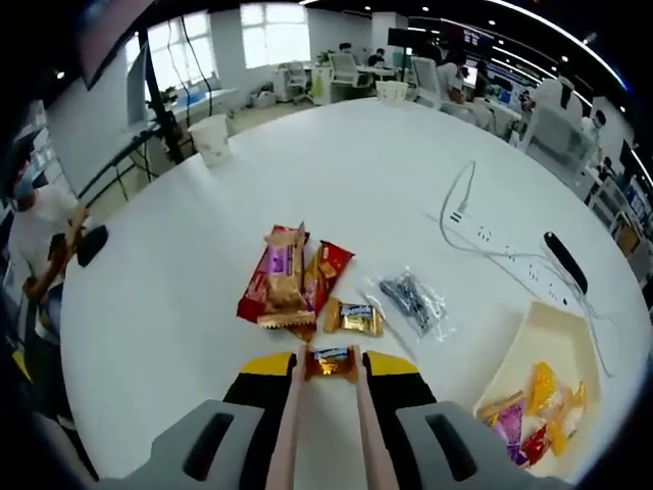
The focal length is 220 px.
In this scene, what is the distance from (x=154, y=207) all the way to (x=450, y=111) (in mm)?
1840

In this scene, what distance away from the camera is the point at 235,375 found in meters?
0.133

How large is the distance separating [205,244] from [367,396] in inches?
8.74

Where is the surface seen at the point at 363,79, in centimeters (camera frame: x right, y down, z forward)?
(49.6, -254.4, 238.1)

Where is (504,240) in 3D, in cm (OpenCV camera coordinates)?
(21.7, -1.6, 20.5)

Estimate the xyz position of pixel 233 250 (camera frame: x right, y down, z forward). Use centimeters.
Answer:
(-9.9, -0.2, 20.7)

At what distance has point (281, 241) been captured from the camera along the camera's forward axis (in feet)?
0.554

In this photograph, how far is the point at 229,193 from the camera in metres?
0.272

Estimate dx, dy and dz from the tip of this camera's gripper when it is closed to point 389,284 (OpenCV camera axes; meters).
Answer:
(0.035, -0.031, 0.036)

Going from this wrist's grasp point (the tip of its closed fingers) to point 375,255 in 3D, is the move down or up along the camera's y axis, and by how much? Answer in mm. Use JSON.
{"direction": "up", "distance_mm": 53}

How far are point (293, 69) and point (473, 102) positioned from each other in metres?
3.276

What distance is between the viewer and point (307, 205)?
24.4cm

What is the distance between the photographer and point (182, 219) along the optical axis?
9.62 inches

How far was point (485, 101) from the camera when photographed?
1.320m

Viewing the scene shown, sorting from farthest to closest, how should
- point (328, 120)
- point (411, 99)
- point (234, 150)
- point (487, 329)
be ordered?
point (411, 99) > point (328, 120) > point (234, 150) > point (487, 329)

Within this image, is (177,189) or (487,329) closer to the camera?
(487,329)

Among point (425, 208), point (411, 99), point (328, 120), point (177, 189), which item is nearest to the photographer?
point (425, 208)

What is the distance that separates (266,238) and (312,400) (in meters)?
0.135

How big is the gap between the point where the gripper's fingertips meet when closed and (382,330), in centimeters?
3.6

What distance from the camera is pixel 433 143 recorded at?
0.368m

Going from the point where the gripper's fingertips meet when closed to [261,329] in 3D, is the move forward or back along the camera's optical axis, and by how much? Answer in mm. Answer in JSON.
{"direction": "forward", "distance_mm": 29}

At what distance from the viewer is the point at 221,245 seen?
21.2 cm

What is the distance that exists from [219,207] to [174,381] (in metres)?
0.213

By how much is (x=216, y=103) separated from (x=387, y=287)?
201.3 centimetres

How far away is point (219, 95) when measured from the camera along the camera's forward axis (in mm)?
1290

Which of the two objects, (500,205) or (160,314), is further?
(500,205)

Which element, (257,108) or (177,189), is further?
(257,108)
